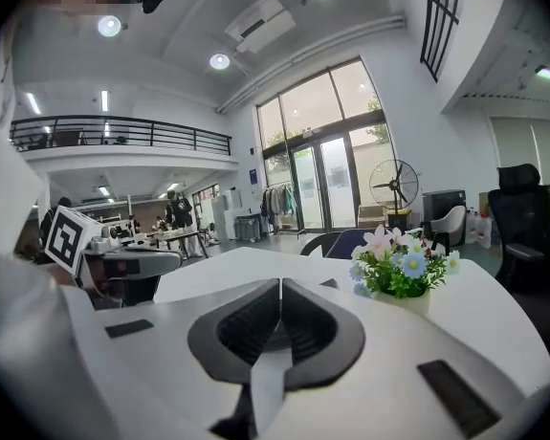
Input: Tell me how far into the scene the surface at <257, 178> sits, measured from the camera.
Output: Roughly 168.6 inches.
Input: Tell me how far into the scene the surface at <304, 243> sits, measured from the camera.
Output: Roughly 126.9 inches.
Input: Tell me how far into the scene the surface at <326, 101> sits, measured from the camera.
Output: Roughly 115.9 inches.
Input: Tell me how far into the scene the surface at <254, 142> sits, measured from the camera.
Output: Roughly 163.4 inches.
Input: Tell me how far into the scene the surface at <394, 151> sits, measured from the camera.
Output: Roughly 88.5 inches.
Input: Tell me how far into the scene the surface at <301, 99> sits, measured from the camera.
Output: Roughly 131.1 inches.
